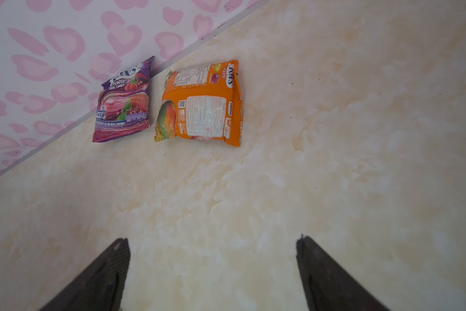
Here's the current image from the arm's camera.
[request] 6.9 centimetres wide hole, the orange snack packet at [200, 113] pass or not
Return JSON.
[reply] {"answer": false}
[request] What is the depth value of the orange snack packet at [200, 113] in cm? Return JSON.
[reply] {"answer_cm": 29.1}
